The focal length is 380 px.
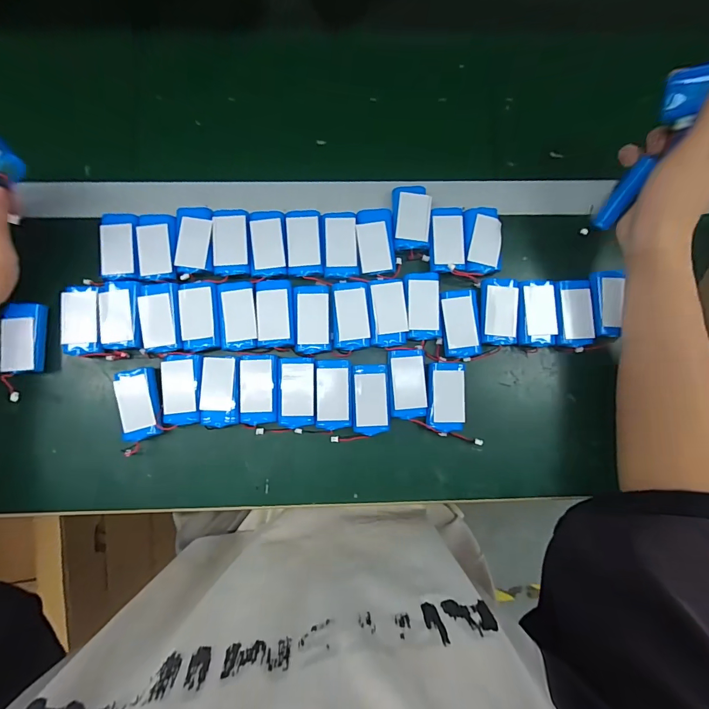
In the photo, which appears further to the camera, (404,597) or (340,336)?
(340,336)

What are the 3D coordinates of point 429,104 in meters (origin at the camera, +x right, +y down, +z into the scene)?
(0.092, -0.307, 0.469)

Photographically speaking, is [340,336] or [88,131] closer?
[340,336]

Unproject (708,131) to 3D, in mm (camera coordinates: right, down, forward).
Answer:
(277, -175, 299)

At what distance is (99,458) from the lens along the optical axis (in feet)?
1.219

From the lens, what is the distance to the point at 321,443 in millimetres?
385

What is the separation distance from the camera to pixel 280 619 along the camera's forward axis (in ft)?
0.878

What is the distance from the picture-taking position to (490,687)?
0.656 feet

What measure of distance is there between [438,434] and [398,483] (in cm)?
6.4

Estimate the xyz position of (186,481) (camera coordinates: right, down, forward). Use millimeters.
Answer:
(-166, 126, 378)

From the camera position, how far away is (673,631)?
8.63 inches

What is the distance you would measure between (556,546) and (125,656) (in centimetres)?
37.7

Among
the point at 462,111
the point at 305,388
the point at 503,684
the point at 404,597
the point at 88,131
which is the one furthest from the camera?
the point at 88,131

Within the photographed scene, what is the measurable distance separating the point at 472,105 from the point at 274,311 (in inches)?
13.46

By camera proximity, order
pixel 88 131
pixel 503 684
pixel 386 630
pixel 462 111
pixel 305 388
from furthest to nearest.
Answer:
pixel 88 131 → pixel 462 111 → pixel 305 388 → pixel 386 630 → pixel 503 684

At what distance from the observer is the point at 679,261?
0.323 meters

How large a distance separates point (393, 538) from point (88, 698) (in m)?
0.245

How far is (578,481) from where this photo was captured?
1.290 ft

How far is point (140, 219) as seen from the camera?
0.389m

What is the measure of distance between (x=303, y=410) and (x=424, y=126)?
0.381m

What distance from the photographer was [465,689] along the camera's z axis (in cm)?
20.0

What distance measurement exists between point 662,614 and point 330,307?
0.329m

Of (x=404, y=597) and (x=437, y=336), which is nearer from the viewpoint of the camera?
(x=404, y=597)
